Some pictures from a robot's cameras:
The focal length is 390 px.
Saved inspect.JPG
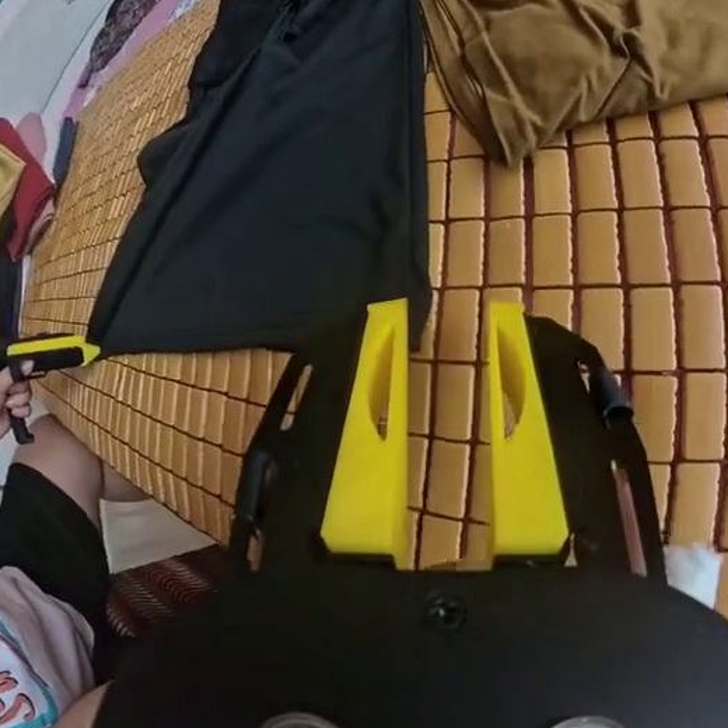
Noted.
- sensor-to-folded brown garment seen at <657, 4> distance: 12.7 centimetres.
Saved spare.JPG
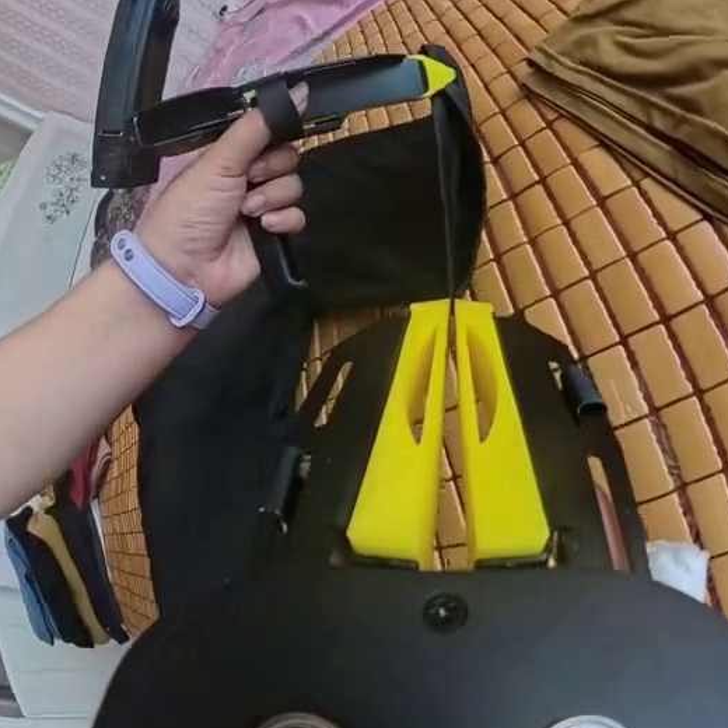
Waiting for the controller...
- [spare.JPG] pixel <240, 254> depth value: 20.7 centimetres.
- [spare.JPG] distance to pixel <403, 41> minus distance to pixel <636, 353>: 19.0 centimetres.
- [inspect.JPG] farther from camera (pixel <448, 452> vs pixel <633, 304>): Pixel <448, 452>.
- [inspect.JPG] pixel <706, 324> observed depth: 13.8 centimetres.
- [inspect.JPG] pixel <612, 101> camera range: 15.0 centimetres.
